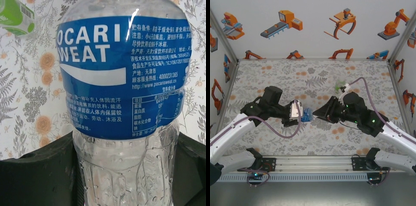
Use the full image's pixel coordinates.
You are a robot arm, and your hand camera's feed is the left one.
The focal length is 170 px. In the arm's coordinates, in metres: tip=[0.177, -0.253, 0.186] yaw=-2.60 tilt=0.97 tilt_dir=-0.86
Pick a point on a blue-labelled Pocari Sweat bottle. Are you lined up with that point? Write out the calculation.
Blue-labelled Pocari Sweat bottle: at (121, 77)
Going straight down, the gripper lands at: (151, 120)
Offset right in the picture ≈ 0.020 m (measured in the arm's xy plane; from this camera angle, the point appears left of the landing spot)
Offset up in the picture ≈ 0.021 m
Picture right, in the arm's axes = (cos(yaw), sin(yaw)) = (cos(-2.60), sin(-2.60)) = (-0.857, -0.516)
Picture up, in the arm's axes = (-sin(yaw), cos(yaw)) = (0.516, -0.857)
Move = offset right × picture right + offset up × picture up = 0.020 × (-0.857, -0.516) + 0.021 × (0.516, -0.857) = (-0.006, -0.028) m
New position = tip + move = (0.177, -0.253) + (-0.006, -0.028) = (0.171, -0.281) m
Length of the move = √((-0.006)² + (-0.028)²) = 0.029 m
Lined up (within 0.02 m)? 0.029 ≥ 0.02, so no
